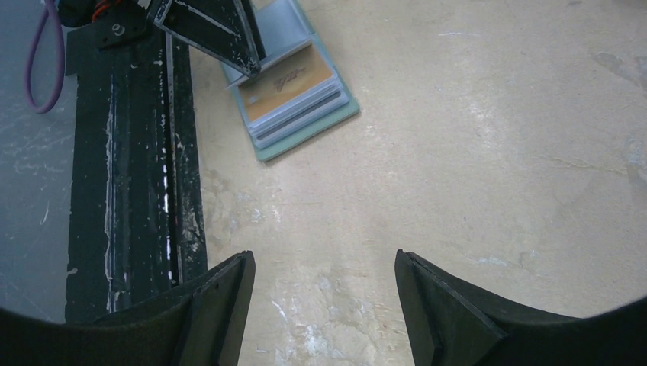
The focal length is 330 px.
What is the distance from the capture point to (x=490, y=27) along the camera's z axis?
0.975 feet

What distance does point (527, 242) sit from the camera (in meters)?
0.246

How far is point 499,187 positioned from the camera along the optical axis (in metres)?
0.261

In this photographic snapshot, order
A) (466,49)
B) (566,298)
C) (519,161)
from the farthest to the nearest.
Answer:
1. (466,49)
2. (519,161)
3. (566,298)

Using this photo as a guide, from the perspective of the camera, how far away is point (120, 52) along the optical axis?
0.388 metres

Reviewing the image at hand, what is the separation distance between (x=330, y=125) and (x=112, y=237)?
9.43 inches

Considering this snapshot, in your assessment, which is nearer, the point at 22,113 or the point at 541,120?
the point at 541,120

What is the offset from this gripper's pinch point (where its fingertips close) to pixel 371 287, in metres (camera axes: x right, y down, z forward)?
(0.036, 0.044, 0.117)

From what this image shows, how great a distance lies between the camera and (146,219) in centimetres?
32.2

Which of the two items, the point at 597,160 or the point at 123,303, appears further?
the point at 123,303

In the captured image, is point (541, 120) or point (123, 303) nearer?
point (541, 120)

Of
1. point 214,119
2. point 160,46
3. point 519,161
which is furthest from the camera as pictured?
point 160,46

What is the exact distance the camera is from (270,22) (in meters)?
0.322

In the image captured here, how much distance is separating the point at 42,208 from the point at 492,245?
0.443 metres

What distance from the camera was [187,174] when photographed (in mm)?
331

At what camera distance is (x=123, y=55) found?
0.386 metres

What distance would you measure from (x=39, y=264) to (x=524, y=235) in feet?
1.481

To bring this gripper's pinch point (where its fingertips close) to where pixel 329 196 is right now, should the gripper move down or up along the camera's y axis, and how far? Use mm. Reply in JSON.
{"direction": "up", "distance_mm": 28}

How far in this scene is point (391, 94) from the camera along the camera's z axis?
0.302m

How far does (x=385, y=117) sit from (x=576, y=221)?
0.551 ft

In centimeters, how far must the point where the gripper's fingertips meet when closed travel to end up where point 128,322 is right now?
8.9

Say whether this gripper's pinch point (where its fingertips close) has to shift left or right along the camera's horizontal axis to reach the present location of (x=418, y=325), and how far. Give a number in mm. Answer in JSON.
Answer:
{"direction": "right", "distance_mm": 33}

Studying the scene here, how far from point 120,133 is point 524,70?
0.402 metres

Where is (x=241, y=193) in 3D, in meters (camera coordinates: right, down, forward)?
(-0.082, 0.006, 0.310)

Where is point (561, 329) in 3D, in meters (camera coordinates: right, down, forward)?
(0.031, 0.019, 0.044)

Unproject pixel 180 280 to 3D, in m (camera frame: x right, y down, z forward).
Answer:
(-0.138, 0.087, 0.305)

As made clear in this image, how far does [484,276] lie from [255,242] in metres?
0.188
